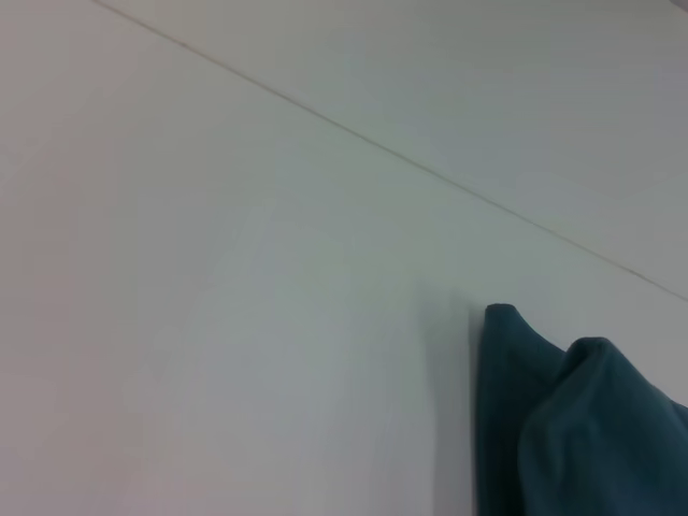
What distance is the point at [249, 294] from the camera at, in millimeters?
251 mm
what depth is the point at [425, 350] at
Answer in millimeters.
276 mm
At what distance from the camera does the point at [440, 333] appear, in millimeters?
286 mm
